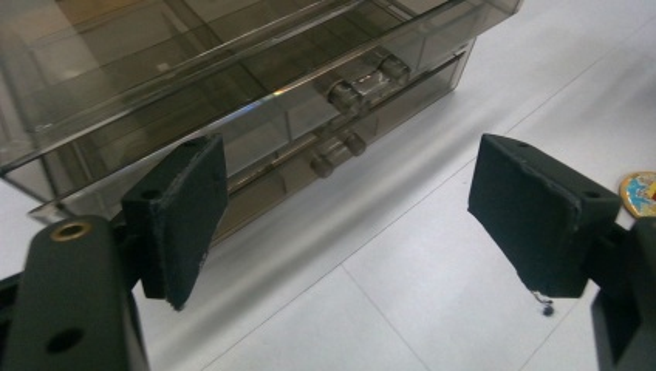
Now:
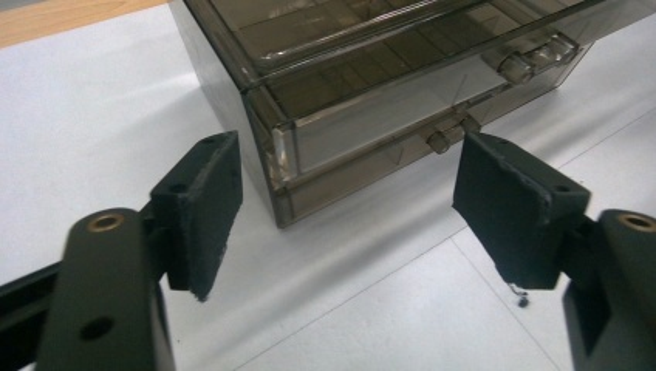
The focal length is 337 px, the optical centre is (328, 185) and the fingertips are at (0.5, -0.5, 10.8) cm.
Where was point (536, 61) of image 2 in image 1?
[366, 87]
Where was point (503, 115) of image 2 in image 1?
[399, 125]
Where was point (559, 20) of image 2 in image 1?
[390, 39]
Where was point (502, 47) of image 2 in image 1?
[328, 76]
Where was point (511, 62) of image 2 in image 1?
[340, 92]
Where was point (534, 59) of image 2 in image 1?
[365, 86]
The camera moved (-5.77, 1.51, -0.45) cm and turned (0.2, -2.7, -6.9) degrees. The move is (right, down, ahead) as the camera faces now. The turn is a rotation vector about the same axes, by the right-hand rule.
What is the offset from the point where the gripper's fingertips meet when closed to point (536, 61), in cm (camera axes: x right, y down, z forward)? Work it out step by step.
In image 1: (366, 87)
Lens distortion: small
Corrected for the turn = (366, 87) rotated by (-0.2, 2.7, 6.9) degrees = (394, 94)
Disparity in x = 394 - 536 = -142 px
Pixels from centre = 394 - 328 = 66 px
Depth = (focal length * move right - pixels from centre * move ahead) / disparity = (337 * (-5.77) - 66 * (-0.45)) / (-142) = (-1944.49 - (-29.7)) / (-142) = -1914.79 / (-142) = 13.5 cm
Right of the camera = (x - centre x) * depth / focal length = (536 - 328) * 13.5 / 337 = 8.3 cm
Down from the camera = (y - centre y) * depth / focal length = (61 - 185) * 13.5 / 337 = -5.0 cm
From the fingertips = (right, down, depth) - fingertips = (8.3, -5.0, 13.5) - (0.5, -0.5, 10.8) = (7.8, -4.5, 2.7) cm
If I closed now, would that point be between the fingertips? no
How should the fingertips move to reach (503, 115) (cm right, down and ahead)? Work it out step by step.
In image 1: (399, 125)
Lens distortion: small
Corrected for the turn = (399, 125) rotated by (-0.2, 2.7, 6.9) degrees = (422, 136)
Disparity in x = 422 - 503 = -81 px
Pixels from centre = 422 - 328 = 94 px
Depth = (focal length * move right - pixels from centre * move ahead) / disparity = (337 * (-5.77) - 94 * (-0.45)) / (-81) = (-1944.49 - (-42.3)) / (-81) = -1902.19 / (-81) = 23.5 cm
Right of the camera ≈ 12.3 cm
Down from the camera ≈ -5.0 cm
From the fingertips = (right, down, depth) - fingertips = (12.3, -5.0, 23.5) - (0.5, -0.5, 10.8) = (11.8, -4.5, 12.7) cm
If I closed now, would that point be between the fingertips? no
